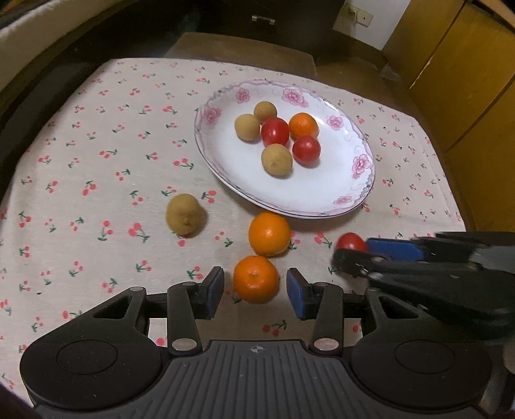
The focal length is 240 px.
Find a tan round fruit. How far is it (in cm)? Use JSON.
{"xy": [276, 157], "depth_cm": 21.2}
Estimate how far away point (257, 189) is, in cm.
21.6
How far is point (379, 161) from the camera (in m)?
0.292
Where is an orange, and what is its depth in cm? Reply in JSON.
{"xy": [254, 277], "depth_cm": 16.7}
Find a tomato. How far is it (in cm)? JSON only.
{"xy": [274, 130], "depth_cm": 23.0}
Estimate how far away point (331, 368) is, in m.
0.051
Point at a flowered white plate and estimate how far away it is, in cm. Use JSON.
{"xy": [328, 190], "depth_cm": 23.6}
